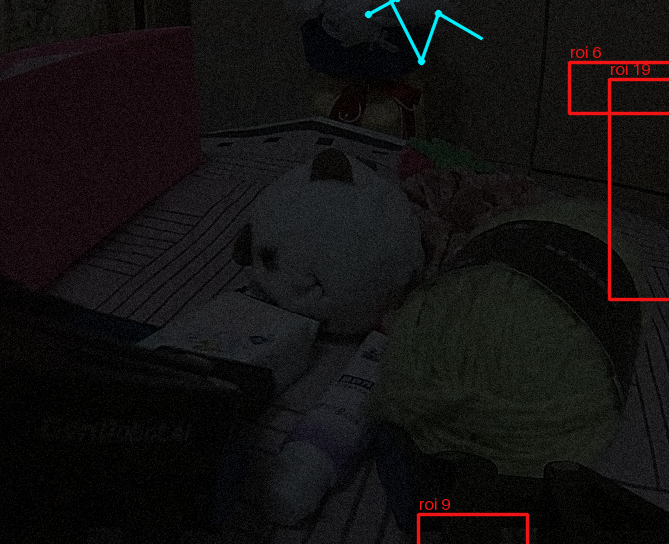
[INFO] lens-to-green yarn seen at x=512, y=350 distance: 5 in.
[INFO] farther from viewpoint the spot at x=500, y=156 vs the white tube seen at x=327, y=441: The spot at x=500, y=156.
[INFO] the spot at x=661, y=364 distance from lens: 8 in.
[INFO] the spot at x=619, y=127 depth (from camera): 35 in.
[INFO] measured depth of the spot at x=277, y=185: 8 in.
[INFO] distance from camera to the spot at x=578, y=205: 7 in.
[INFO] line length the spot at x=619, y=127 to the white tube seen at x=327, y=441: 39 in.
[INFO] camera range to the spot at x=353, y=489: 6 in.
